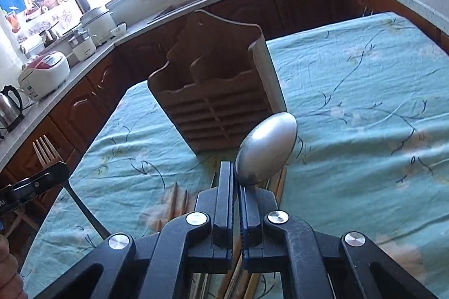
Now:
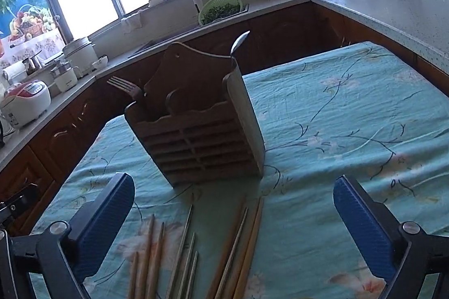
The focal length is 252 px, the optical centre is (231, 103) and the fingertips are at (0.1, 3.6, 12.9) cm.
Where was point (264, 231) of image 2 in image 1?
[287, 201]
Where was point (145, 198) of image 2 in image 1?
[167, 166]
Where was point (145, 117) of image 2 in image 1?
[168, 86]
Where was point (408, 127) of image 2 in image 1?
[430, 103]
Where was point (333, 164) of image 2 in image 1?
[356, 136]
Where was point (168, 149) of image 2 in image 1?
[191, 118]
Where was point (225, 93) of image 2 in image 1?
[250, 62]
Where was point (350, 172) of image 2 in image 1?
[372, 145]
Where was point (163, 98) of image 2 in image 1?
[187, 66]
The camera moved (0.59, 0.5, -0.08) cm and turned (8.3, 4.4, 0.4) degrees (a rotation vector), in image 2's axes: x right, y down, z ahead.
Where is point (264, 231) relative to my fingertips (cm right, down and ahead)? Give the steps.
Match in image 1: (287, 201)
Lens distortion: too large to triangulate
Depth by eye ~ 22.3 cm
Right of the camera ~ 3.2 cm
Down from the camera ~ 12.7 cm
From the fingertips = (right, down, depth) - fingertips = (3.2, 12.7, 22.3) - (0.1, 3.6, 12.9) = (3.1, 9.1, 9.4) cm
Would closing now pinch that exact spot? no
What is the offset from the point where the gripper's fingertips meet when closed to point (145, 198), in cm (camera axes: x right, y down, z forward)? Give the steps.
Match in image 1: (167, 166)
Lens distortion: too large to triangulate
Depth by eye ~ 32.5 cm
Right of the camera ~ -12.3 cm
Down from the camera ~ 13.6 cm
From the fingertips = (right, down, depth) - fingertips = (-12.3, 13.6, 32.5) - (0.1, 3.6, 12.9) = (-12.4, 10.0, 19.6) cm
Would closing now pinch that exact spot? no
